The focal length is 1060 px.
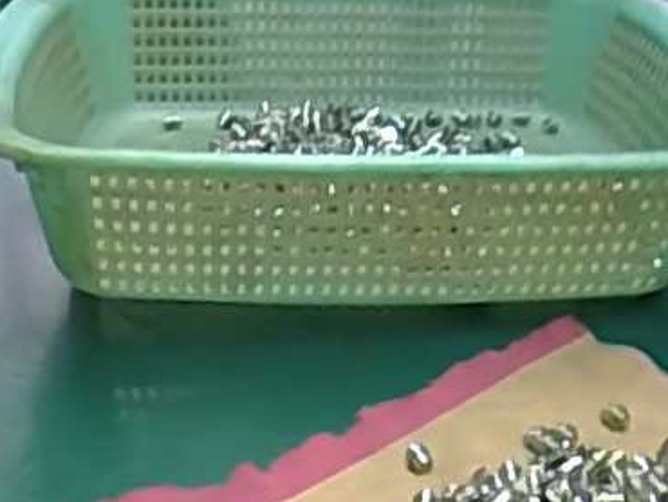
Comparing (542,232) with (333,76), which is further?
(333,76)

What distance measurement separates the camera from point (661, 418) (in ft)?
1.161

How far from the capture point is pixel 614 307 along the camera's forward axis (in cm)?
41.4

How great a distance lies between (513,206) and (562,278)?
1.70 inches

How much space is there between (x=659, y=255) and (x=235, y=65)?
24.3 cm

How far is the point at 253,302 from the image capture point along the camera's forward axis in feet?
1.273

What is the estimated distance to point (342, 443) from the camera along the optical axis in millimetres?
342

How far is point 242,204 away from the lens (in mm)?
355

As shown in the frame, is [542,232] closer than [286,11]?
Yes

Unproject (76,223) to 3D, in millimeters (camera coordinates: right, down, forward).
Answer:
(-89, -10, 363)

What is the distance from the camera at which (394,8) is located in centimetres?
50.9

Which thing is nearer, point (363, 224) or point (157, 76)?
point (363, 224)

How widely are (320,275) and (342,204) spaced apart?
3.1 centimetres

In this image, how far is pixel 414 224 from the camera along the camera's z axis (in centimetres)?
36.5

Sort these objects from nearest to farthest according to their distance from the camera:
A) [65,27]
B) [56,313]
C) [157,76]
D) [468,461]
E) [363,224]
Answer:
1. [468,461]
2. [363,224]
3. [56,313]
4. [65,27]
5. [157,76]

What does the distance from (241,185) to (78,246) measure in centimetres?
6.7

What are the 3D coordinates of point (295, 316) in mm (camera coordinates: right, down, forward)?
(-15, 25, 404)

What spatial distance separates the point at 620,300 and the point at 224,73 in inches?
9.12

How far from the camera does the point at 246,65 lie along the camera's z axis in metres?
0.532

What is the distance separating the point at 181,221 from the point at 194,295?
0.037m

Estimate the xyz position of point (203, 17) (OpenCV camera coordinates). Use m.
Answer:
(-0.063, -0.113, 0.512)

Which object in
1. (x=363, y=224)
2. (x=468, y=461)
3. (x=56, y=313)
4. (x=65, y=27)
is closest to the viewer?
(x=468, y=461)

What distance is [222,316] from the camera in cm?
40.1
